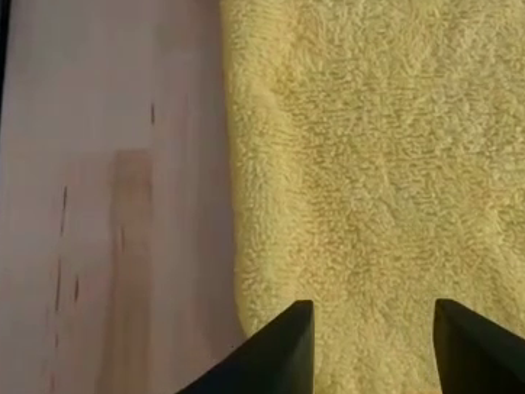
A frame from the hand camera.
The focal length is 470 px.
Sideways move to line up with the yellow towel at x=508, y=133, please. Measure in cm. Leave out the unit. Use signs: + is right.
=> 5.3
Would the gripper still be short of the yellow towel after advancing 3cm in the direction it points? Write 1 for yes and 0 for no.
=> 1
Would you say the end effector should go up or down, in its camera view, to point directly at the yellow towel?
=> up
